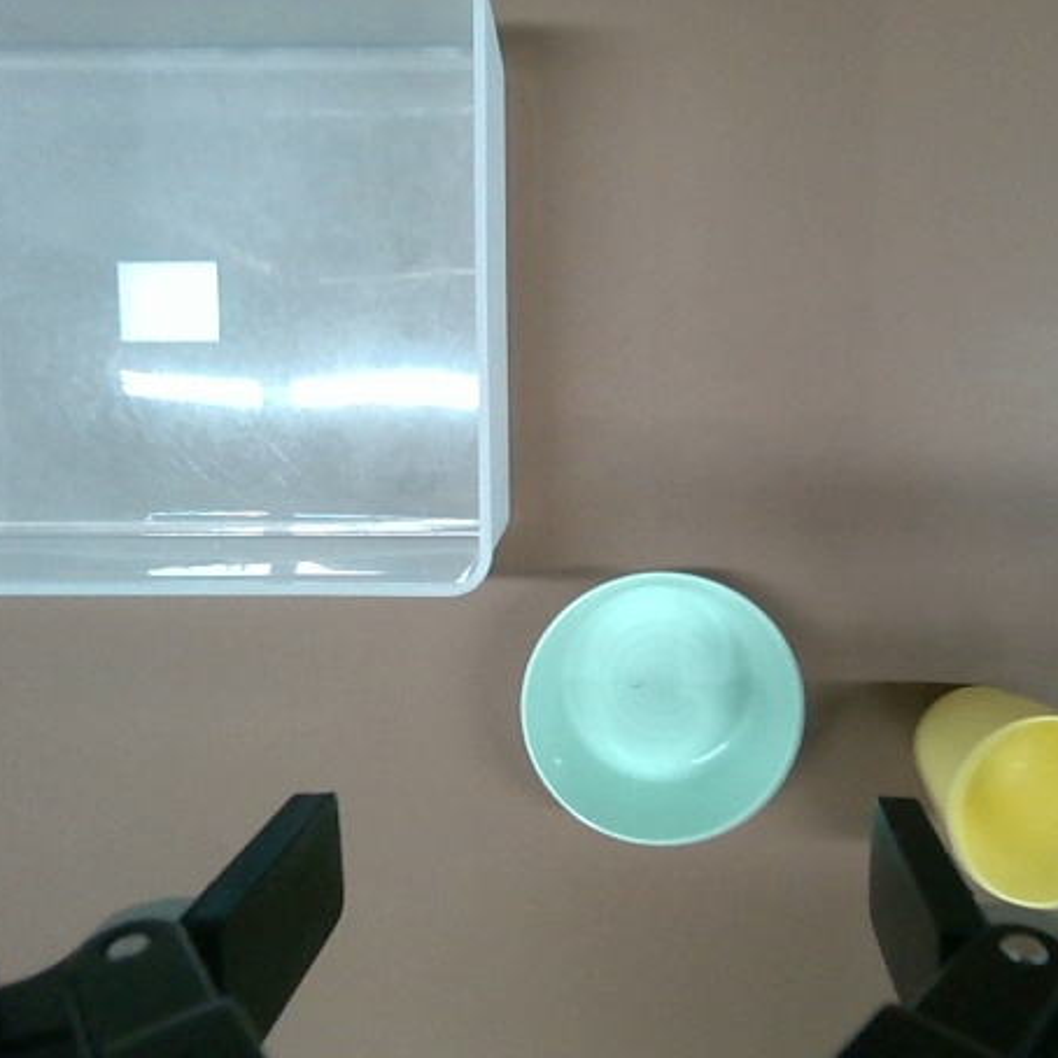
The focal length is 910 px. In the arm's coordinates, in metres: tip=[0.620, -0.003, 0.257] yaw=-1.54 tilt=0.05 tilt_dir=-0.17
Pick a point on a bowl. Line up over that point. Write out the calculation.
Bowl: pixel (660, 707)
Going straight down, the gripper lands at: (636, 618)
Error right in the picture ≈ 0.010 m
Error up in the picture ≈ -0.043 m
Picture right, in the arm's axes = (cos(yaw), sin(yaw)) = (cos(-1.54), sin(-1.54)) = (0.031, -1.000)
Picture up, in the arm's axes = (-sin(yaw), cos(yaw)) = (1.000, 0.031)
Move = error right · picture right + error up · picture up = 0.010 · (0.031, -1.000) + (-0.043) · (1.000, 0.031) = (-0.043, -0.011) m
Goal = tip + move = (0.620, -0.003) + (-0.043, -0.011) = (0.577, -0.014) m
Distance to move = √((-0.043)² + (-0.011)²) = 0.044 m
Lined up to begin with (within 0.02 m)? 0.044 ≥ 0.02, so no
